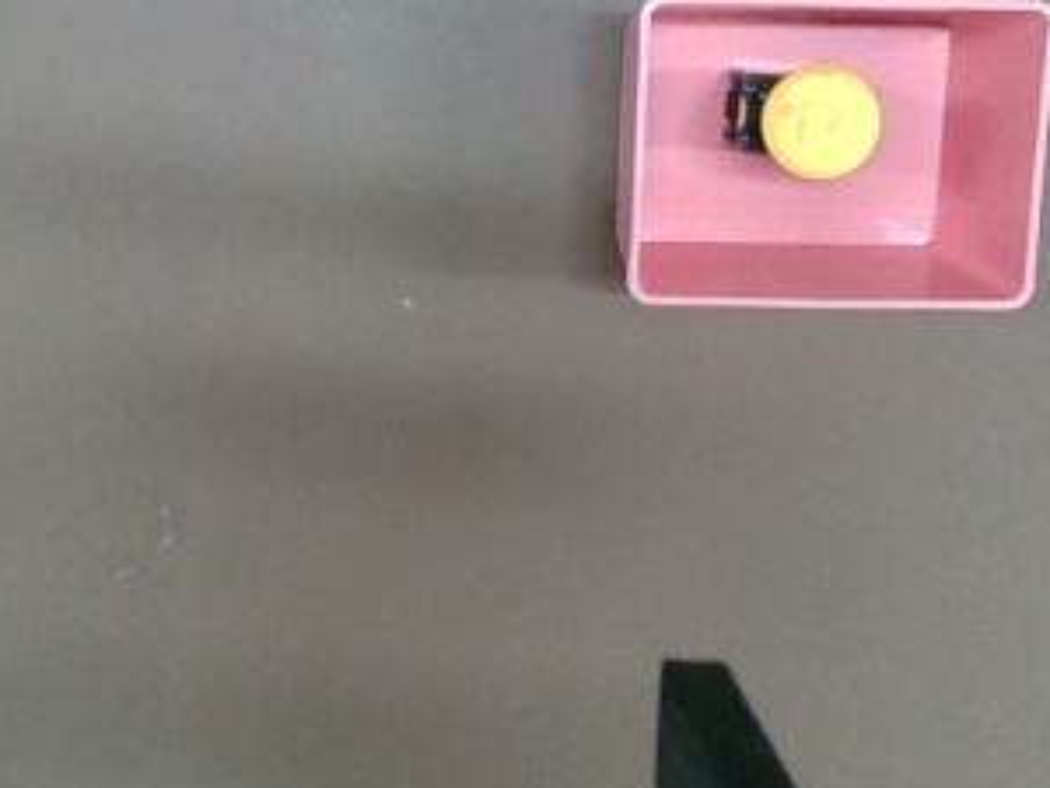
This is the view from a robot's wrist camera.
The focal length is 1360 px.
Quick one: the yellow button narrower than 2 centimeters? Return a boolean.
False
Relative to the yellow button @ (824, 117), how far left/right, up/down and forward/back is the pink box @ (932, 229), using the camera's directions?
7.3 centimeters right; 4.0 centimeters down; 8.5 centimeters forward
